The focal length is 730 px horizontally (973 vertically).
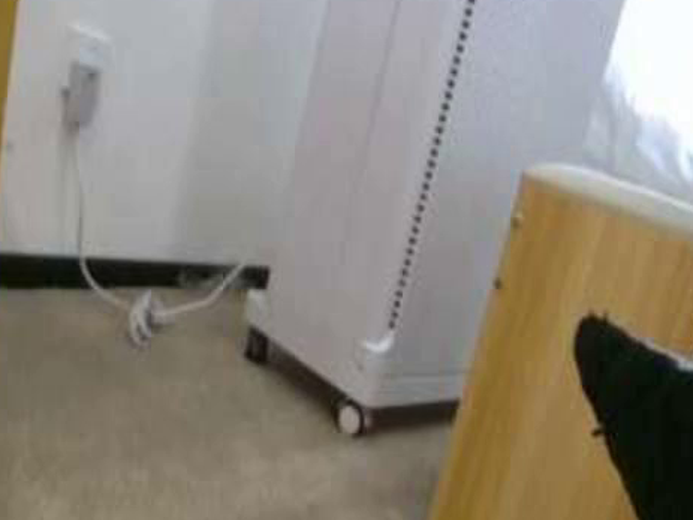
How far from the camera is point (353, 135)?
1.228m

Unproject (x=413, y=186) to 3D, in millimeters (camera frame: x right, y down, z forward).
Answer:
(97, -82, 1157)

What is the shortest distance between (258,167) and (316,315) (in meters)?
0.526

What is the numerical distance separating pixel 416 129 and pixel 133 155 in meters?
0.605

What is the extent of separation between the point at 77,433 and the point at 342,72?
2.075ft

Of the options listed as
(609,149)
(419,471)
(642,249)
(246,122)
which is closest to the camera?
(642,249)

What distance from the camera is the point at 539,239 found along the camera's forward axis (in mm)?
935

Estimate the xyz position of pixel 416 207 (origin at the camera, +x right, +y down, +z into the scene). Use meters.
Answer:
(0.102, -0.058, 1.156)

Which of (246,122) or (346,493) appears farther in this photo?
(246,122)

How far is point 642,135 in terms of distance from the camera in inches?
83.10

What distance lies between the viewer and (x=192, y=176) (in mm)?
1564

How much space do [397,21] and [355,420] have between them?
18.96 inches

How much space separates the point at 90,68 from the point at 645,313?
962mm

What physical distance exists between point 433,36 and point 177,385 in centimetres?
56.7

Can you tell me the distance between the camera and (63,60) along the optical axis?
1.282m

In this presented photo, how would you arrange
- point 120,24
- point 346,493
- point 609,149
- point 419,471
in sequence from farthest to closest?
1. point 609,149
2. point 120,24
3. point 419,471
4. point 346,493

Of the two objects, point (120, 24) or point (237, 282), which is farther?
point (237, 282)

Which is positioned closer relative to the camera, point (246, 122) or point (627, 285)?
point (627, 285)

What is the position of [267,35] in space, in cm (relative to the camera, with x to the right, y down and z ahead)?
(-18.2, -36.9, 162.7)

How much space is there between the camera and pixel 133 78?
1.401 meters

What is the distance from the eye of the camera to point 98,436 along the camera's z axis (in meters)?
0.913

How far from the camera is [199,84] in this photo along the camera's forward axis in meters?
1.519

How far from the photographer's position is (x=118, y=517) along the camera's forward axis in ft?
2.545
